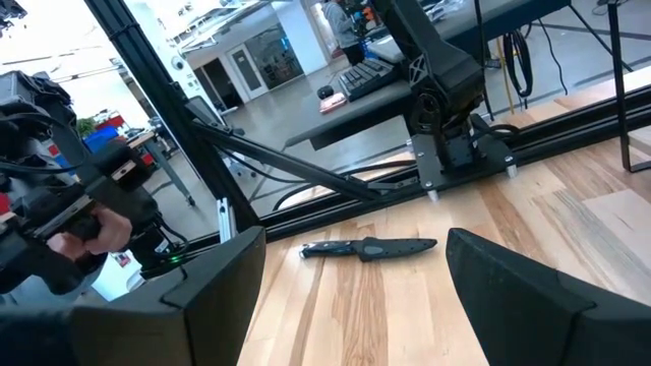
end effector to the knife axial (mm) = 261
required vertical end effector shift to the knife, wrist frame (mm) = down: 164
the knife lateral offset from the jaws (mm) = right: 49
